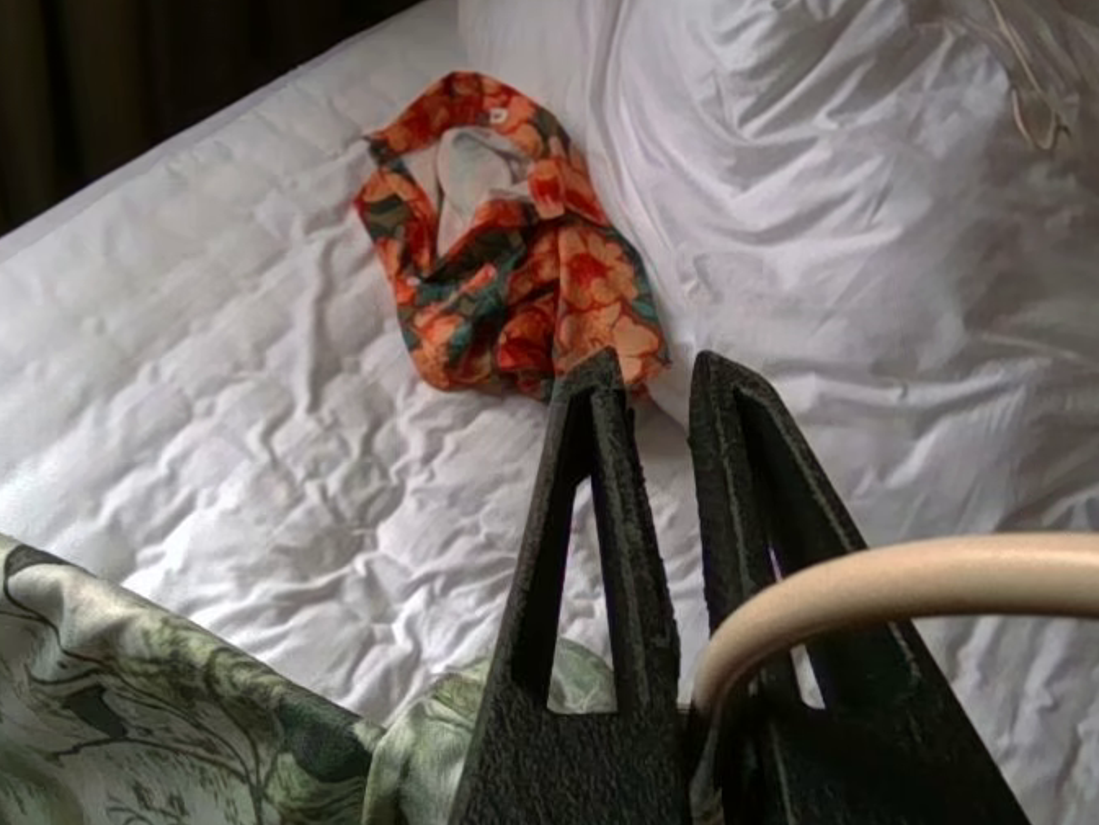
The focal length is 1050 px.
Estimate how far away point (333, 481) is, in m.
0.922
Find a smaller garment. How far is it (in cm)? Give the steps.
Location: (518, 298)
Edges: (393, 286), (602, 210)
Span in the image = √((602 − 393)² + (286 − 210)²) = 222 px
True span ≈ 22.2 cm
Distance = focal length × true span / span in the image = 1050 × 22.2 / 222 = 105.0 cm
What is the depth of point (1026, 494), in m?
0.959
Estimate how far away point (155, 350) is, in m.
0.951
